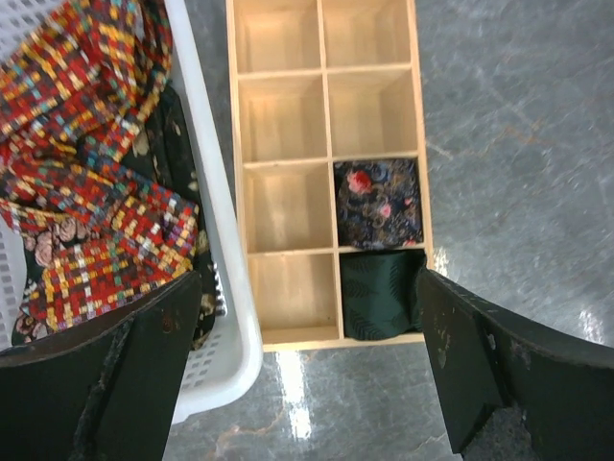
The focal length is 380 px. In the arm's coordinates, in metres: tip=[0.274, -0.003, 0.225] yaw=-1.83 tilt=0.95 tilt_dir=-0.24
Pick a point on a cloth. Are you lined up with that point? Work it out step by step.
Cloth: pixel (107, 234)
Where the gripper would land if lowered straight down: (316, 267)
Offset right in the picture ≈ -0.186 m
Offset up in the picture ≈ 0.029 m
Picture right, in the arm's axes = (cos(yaw), sin(yaw)) = (cos(-1.83), sin(-1.83)) = (-0.256, -0.967)
Picture up, in the arm's axes = (-sin(yaw), cos(yaw)) = (0.967, -0.256)
Move = offset right × picture right + offset up × picture up = -0.186 × (-0.256, -0.967) + 0.029 × (0.967, -0.256) = (0.076, 0.172) m
New position = tip + move = (0.274, -0.003) + (0.076, 0.172) = (0.350, 0.169) m
Length of the move = √(0.076² + 0.172²) = 0.188 m
Lined up (within 0.02 m)? 0.188 ≥ 0.02, so no
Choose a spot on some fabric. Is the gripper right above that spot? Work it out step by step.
Fabric: pixel (378, 192)
Where the gripper would land if lowered straight down: (316, 267)
Offset right in the picture ≈ 0.050 m
Offset up in the picture ≈ 0.059 m
Picture right, in the arm's axes = (cos(yaw), sin(yaw)) = (cos(-1.83), sin(-1.83)) = (-0.256, -0.967)
Picture up, in the arm's axes = (-sin(yaw), cos(yaw)) = (0.967, -0.256)
Move = offset right × picture right + offset up × picture up = 0.050 × (-0.256, -0.967) + 0.059 × (0.967, -0.256) = (0.044, -0.063) m
New position = tip + move = (0.274, -0.003) + (0.044, -0.063) = (0.318, -0.066) m
Length of the move = √(0.044² + (-0.063)²) = 0.077 m
Lined up (within 0.02 m)? 0.077 ≥ 0.02, so no
